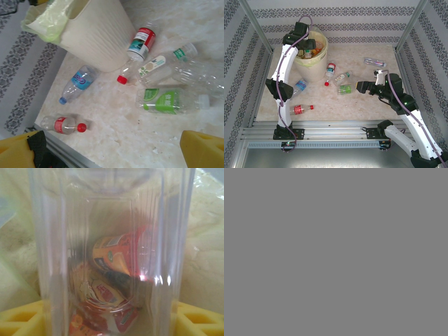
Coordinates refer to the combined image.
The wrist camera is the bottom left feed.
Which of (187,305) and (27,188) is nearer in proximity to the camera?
(187,305)

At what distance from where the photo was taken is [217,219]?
4.83 inches

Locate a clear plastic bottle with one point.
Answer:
(112,237)

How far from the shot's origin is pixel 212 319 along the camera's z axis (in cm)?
6.6

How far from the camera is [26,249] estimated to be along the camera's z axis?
0.182m

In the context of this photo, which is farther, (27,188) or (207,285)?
(207,285)

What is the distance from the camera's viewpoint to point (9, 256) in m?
0.162

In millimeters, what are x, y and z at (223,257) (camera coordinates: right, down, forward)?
(103, 5, 130)

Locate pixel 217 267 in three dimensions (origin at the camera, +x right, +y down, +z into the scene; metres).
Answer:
(0.105, 0.015, 0.138)

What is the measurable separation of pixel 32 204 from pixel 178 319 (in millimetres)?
167

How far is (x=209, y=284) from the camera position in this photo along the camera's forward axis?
0.153 meters

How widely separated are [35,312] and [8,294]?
0.139 metres

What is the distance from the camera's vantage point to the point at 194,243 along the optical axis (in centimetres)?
15.3

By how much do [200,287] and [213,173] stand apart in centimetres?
12.1

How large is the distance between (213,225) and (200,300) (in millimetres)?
92

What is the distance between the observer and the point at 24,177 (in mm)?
114

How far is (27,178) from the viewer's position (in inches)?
4.63

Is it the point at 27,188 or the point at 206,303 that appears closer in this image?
the point at 27,188
